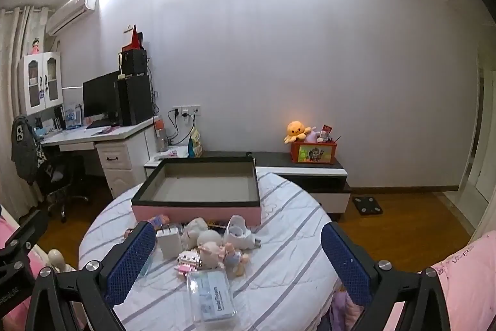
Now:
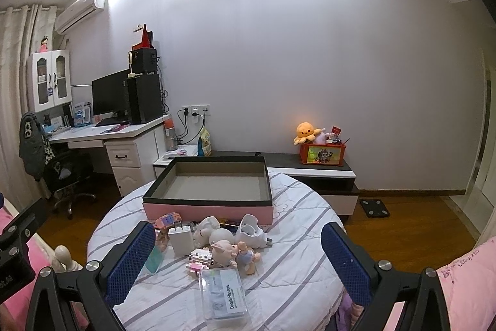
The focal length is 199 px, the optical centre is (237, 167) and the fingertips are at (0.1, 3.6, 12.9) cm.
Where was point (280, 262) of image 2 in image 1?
[269, 263]
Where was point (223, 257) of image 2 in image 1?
[210, 259]
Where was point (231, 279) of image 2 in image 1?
[219, 281]
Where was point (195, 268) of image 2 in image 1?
[183, 270]
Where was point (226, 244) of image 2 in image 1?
[213, 246]
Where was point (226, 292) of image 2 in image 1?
[213, 294]
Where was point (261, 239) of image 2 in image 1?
[249, 240]
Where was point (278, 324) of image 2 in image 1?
[268, 325]
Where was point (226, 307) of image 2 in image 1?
[214, 310]
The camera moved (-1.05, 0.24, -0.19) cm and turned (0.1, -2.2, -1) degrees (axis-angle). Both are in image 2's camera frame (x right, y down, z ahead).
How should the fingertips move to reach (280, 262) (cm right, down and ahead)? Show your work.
Same point in image 1: (269, 263)
Lens distortion: too large to triangulate
Estimated depth ≈ 30.7 cm
Right of the camera ≈ 7.5 cm
Down from the camera ≈ 16.2 cm
Offset = (right, down, depth) − fingertips = (7.5, 16.2, 30.7) − (0.1, 3.6, 12.9) = (7.4, 12.6, 17.8) cm
Between the fingers? no
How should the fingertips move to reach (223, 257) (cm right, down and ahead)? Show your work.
Same point in image 1: (210, 259)
Lens distortion: small
Corrected for the turn = (210, 259) rotated by (-0.1, 2.2, 1) degrees = (216, 259)
Shift in x = 216 − 223 = -7 px, too small to triangulate
Estimated depth ≈ 28.3 cm
Right of the camera ≈ -2.1 cm
Down from the camera ≈ 13.7 cm
Offset = (right, down, depth) − fingertips = (-2.1, 13.7, 28.3) − (0.1, 3.6, 12.9) = (-2.2, 10.1, 15.4) cm
Between the fingers? no
